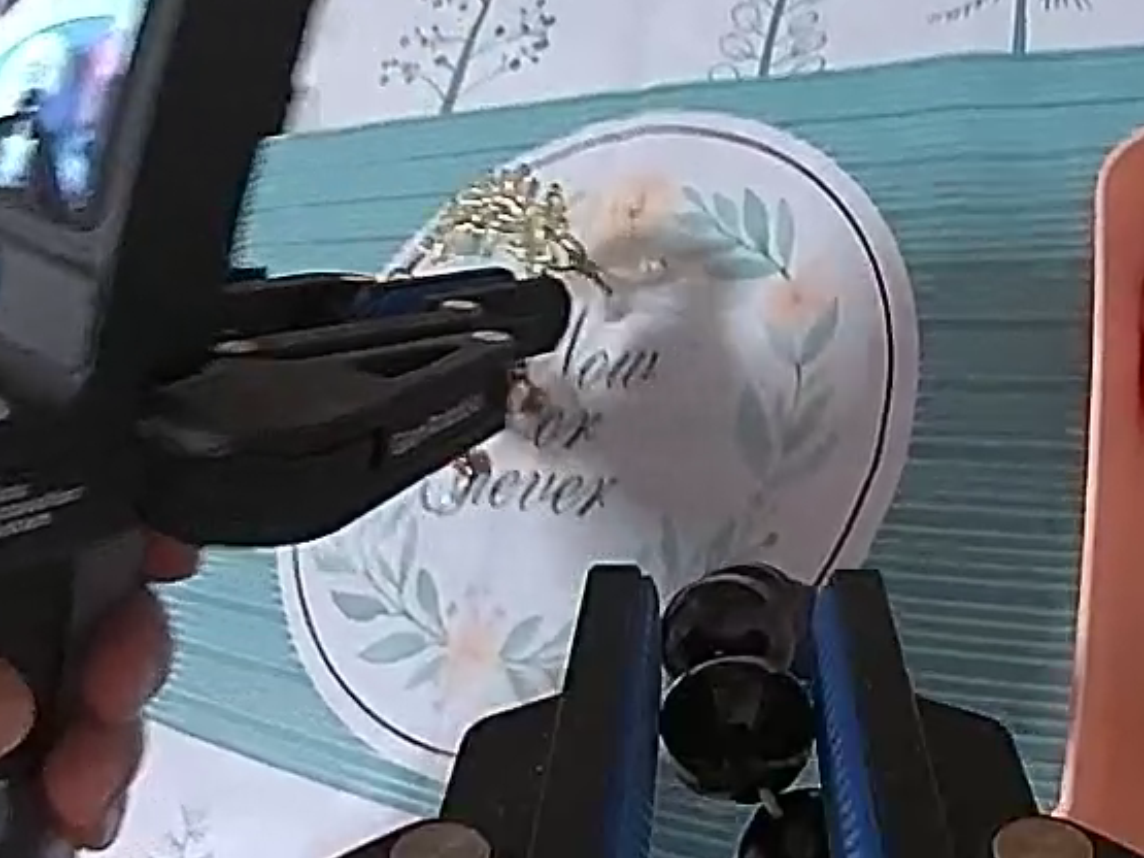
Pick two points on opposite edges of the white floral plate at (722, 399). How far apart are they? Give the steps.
Actual size ≈ 19.9 cm
Opposite edges: (440, 772), (816, 154)
Size in the image = √((816 - 440)² + (772 - 154)²) = 723 px
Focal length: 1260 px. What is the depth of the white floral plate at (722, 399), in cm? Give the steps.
Distance from the camera = focal length · actual size / size in the image = 1260 · 19.9 / 723 = 34.7 cm
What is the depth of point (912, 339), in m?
0.313
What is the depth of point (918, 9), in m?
0.371
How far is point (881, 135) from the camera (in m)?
0.352
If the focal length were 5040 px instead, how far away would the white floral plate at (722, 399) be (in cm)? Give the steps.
Distance from the camera = focal length · actual size / size in the image = 5040 · 19.9 / 723 = 138.7 cm
